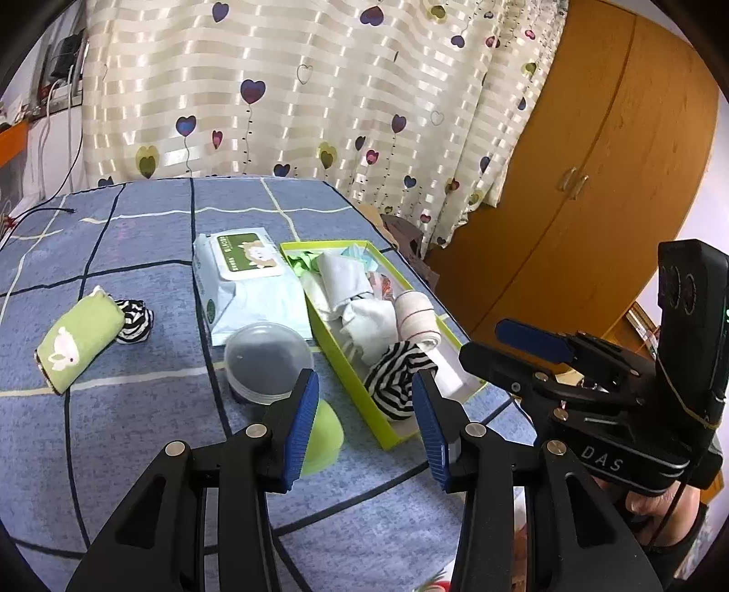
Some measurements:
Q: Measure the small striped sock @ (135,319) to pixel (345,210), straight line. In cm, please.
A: 45.1 cm
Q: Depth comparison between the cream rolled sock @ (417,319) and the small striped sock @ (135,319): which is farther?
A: the cream rolled sock
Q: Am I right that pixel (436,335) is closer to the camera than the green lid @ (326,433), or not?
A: no
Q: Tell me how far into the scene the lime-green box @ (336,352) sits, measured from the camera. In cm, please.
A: 26.8 cm
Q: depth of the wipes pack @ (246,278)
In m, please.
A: 0.232 m
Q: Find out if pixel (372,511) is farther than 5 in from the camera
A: yes
